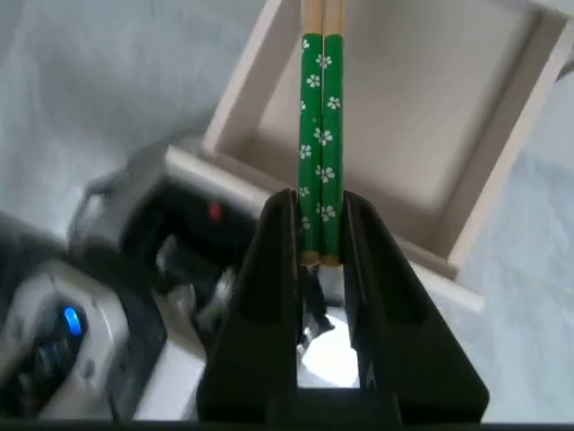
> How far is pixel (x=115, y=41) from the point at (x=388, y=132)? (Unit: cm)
87 cm.
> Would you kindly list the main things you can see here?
There is a pair of green chopsticks with a white flower pattern, black gripper fingers, a pale open tray or box, and some blurry dark and light equipment.
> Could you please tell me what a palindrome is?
A palindrome is a word or phrase that reads the same forwards and backwards, such as "level".
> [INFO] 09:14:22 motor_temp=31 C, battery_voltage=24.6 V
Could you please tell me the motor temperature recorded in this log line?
31 C
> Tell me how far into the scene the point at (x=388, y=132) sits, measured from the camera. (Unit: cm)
59 cm.
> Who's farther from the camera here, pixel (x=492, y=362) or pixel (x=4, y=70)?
Pixel (x=4, y=70).
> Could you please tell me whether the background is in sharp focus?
No, the background looks quite blurry.
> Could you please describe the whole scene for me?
Two black gripper fingers are holding a pair of chopsticks with green, flower-patterned ends. Behind them is a pale, shallow open box or tray on a grey surface. Blurry dark and light equipment, with a small blue light, sits toward the lower left.
